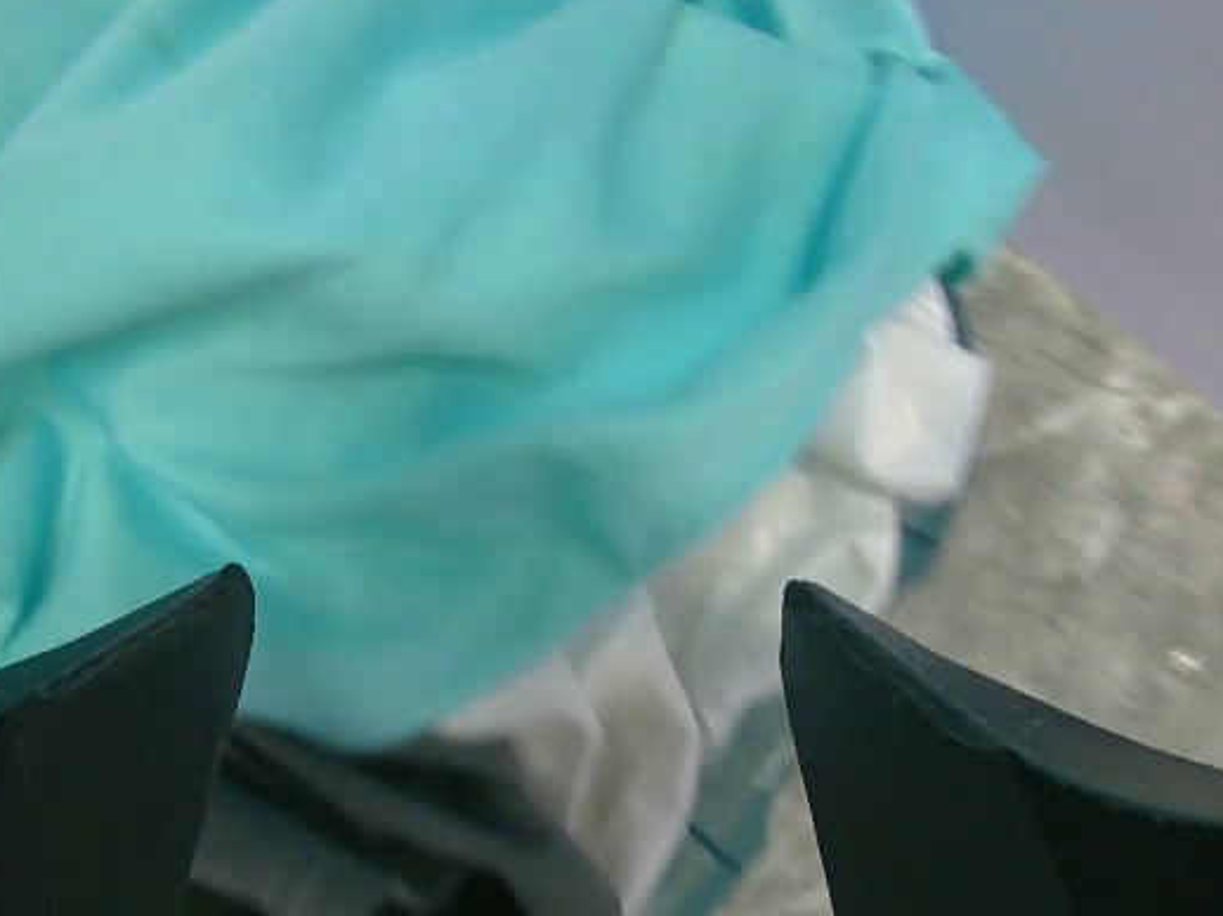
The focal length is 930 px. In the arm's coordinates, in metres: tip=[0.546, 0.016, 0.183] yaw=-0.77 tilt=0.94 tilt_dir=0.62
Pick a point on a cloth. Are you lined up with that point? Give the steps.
Cloth: at (265, 267)
Spot straight below the gripper: (470, 579)
Offset right in the picture ~ -0.041 m
Offset up in the picture ~ 0.055 m
Picture right, in the arm's axes = (cos(yaw), sin(yaw)) = (cos(-0.77), sin(-0.77)) = (0.718, -0.696)
Picture up, in the arm's axes = (-sin(yaw), cos(yaw)) = (0.696, 0.718)
Move = offset right * picture right + offset up * picture up = -0.041 * (0.718, -0.696) + 0.055 * (0.696, 0.718) = (0.009, 0.068) m
Goal = tip + move = (0.546, 0.016) + (0.009, 0.068) = (0.555, 0.084) m
Distance to move = sqrt(0.009**2 + 0.068**2) = 0.069 m
Lined up (within 0.02 m)? 0.069 >= 0.02, so no
